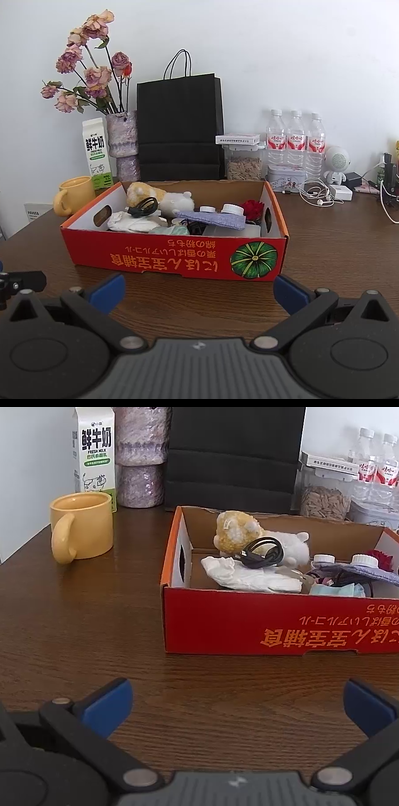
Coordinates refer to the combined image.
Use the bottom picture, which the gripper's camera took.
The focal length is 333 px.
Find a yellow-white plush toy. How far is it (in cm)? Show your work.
Position in the image: (241, 531)
Endpoints: (214, 546), (252, 516)
Apparent size = sqrt((252 - 214)**2 + (546 - 516)**2) = 48 px
Real size ~ 5.8 cm
Distance from the camera = focal length * real size / apparent size = 333 * 5.8 / 48 = 40.2 cm
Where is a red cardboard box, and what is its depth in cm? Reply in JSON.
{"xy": [299, 632], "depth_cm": 29.3}
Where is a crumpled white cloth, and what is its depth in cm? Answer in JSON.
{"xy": [241, 574], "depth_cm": 34.7}
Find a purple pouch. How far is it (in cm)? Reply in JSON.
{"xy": [369, 574], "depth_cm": 31.8}
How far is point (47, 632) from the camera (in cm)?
29.9
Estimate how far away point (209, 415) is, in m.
0.555
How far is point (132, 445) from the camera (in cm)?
56.4
